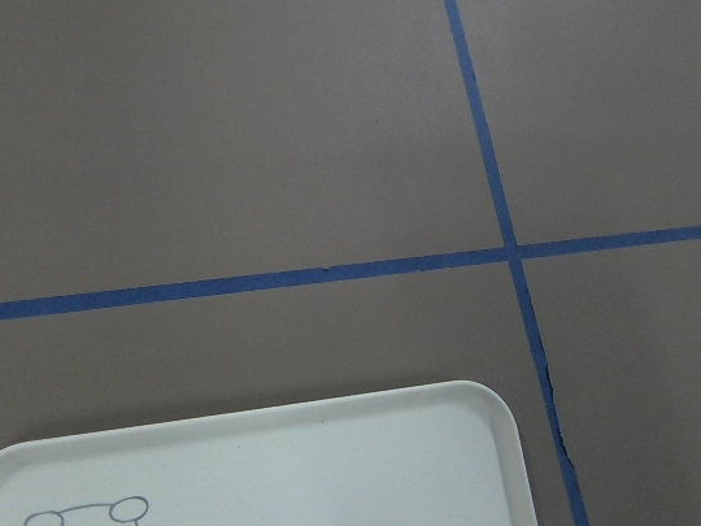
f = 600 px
Of point (x=330, y=468) and point (x=619, y=281), which is a longer way from the camera? Format: JSON
=> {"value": "point (x=619, y=281)"}
Of point (x=270, y=401) and point (x=639, y=459), which is a longer way from the camera? Format: JSON
=> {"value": "point (x=639, y=459)"}
How far is point (x=166, y=131) from me, looking through this camera? In mm, please. A rough figure will do. Format: JSON
=> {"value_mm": 378}
I'd like the distance from the camera to point (x=13, y=224). In mm, please. A rough figure will do. Format: JSON
=> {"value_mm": 338}
please estimate depth for point (x=252, y=421)
In mm, please. A rough figure will do. Format: JSON
=> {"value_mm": 340}
How far apart, point to point, are point (x=639, y=459) and point (x=270, y=401)? In mm, please. A rough figure will do. Format: JSON
=> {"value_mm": 247}
